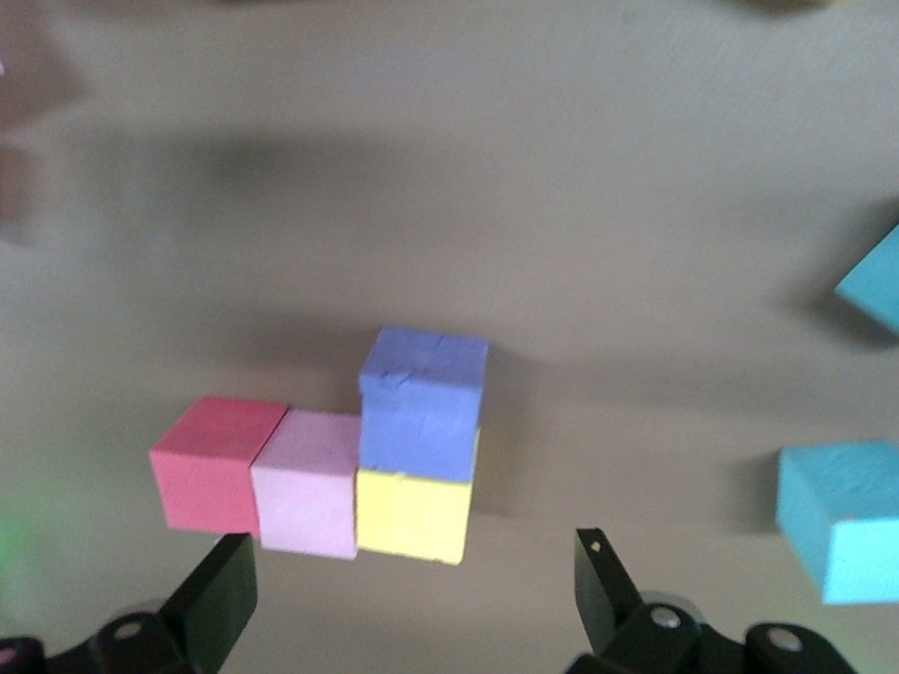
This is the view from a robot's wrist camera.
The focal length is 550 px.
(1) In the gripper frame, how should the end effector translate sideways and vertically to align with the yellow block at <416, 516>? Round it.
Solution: 1 centimeter to the left, then 5 centimeters down
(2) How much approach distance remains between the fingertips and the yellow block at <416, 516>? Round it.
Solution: 13 centimeters
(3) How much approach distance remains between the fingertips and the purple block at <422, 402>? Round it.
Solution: 11 centimeters
